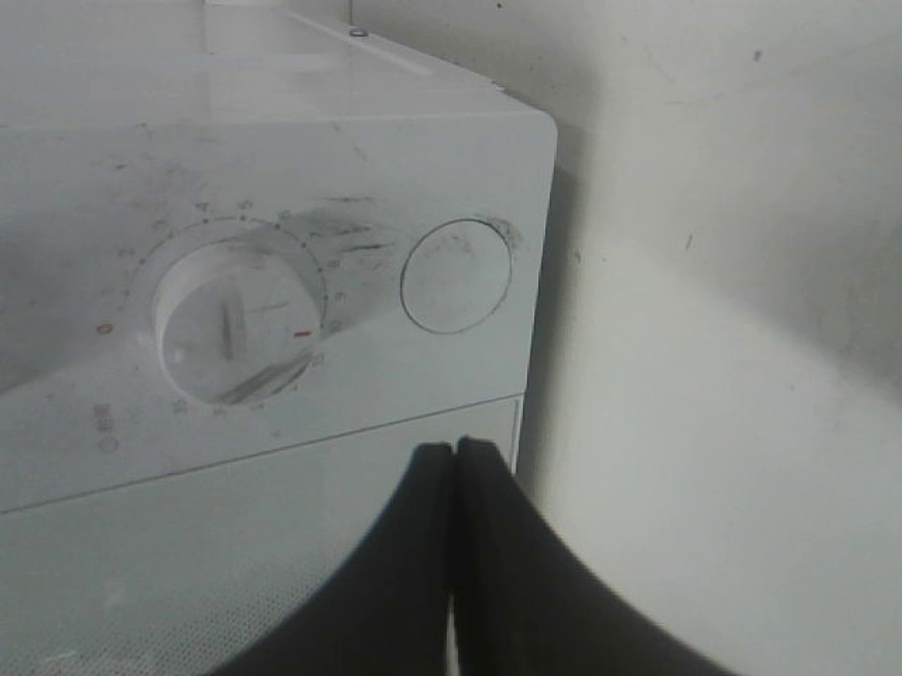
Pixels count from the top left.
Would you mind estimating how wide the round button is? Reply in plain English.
Close to 0.035 m.
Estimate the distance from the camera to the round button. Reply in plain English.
0.202 m or so.
